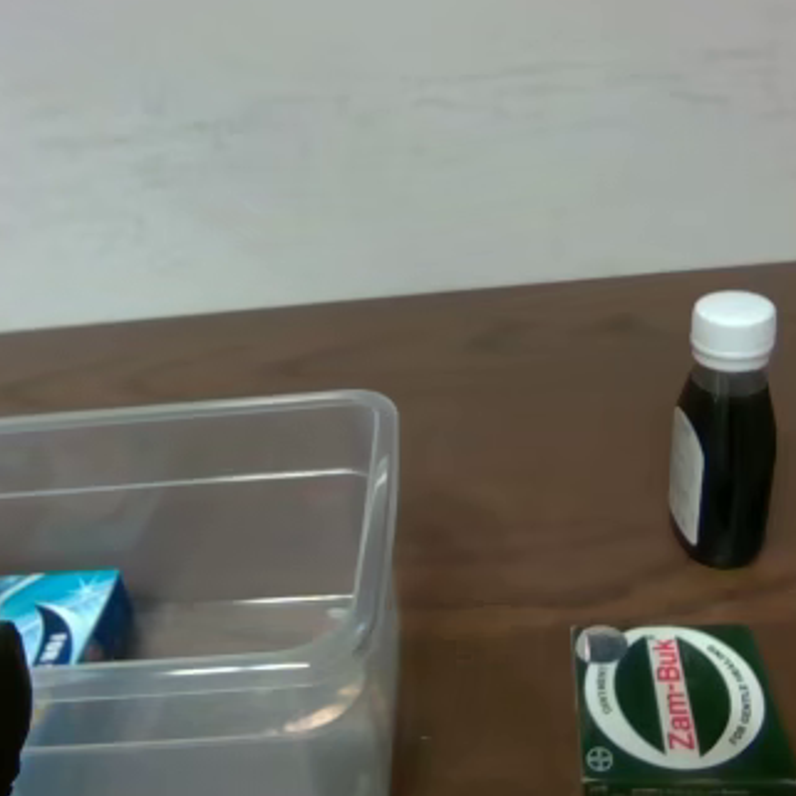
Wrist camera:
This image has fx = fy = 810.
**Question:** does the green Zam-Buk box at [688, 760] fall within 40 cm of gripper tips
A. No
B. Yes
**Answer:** B

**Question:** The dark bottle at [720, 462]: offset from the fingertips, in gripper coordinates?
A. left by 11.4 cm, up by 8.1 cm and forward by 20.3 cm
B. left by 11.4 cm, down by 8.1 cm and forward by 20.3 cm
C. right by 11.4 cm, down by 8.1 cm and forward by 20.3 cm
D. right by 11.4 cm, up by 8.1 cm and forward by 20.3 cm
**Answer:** C

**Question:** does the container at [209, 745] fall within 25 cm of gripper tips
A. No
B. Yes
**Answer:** B

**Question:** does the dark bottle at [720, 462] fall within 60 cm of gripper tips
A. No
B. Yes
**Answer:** B

